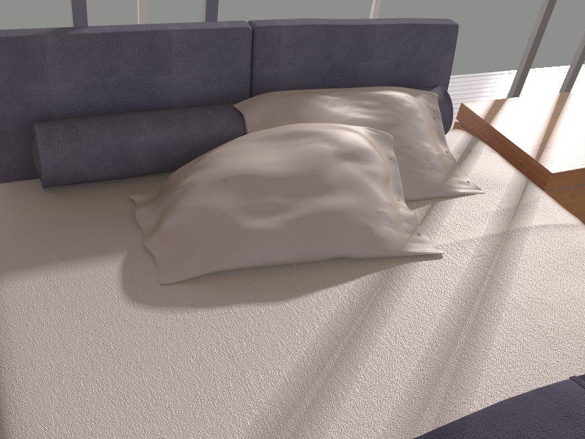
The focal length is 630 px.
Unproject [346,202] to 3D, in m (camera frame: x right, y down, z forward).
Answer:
(0.15, -0.05, 1.78)

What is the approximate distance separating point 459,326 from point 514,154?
3.62 ft

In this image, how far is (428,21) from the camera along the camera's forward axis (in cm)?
236

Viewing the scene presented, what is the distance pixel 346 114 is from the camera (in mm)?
2057

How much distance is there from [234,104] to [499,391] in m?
1.19

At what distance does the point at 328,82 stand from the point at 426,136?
0.40m

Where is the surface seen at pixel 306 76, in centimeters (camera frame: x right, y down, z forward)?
(5, -49, 221)

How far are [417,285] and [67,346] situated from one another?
3.01 feet

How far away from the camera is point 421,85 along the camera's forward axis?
245 cm

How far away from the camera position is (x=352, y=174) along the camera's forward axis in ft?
6.04

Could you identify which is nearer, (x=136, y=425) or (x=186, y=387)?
(x=136, y=425)

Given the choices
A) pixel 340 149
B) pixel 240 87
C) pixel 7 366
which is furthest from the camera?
pixel 240 87

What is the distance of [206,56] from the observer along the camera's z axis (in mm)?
2021

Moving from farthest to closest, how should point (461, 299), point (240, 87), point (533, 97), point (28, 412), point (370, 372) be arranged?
1. point (533, 97)
2. point (240, 87)
3. point (461, 299)
4. point (370, 372)
5. point (28, 412)

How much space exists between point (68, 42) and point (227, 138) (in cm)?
54

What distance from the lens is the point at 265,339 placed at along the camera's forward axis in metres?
1.51

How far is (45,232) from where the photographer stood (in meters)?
1.71

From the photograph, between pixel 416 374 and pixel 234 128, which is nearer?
pixel 416 374

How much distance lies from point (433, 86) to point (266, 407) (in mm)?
1500

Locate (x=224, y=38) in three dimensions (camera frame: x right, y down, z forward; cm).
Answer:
(-22, -57, 202)

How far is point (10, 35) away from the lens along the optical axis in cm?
176

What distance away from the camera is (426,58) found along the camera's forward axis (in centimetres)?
240

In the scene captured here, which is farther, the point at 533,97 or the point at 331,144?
the point at 533,97
